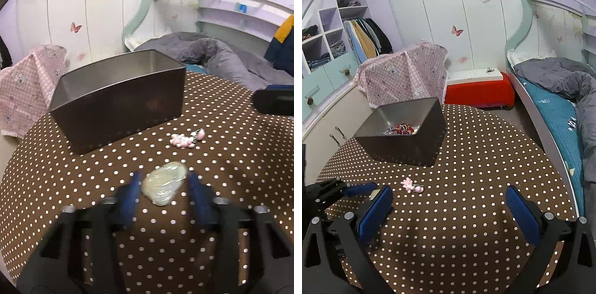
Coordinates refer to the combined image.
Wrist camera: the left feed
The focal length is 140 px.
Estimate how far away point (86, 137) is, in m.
0.128
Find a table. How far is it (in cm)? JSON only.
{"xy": [51, 181], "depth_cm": 11.5}
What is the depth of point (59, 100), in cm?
11.5
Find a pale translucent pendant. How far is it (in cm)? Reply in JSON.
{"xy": [164, 185], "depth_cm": 11.0}
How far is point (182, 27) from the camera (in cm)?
146.2
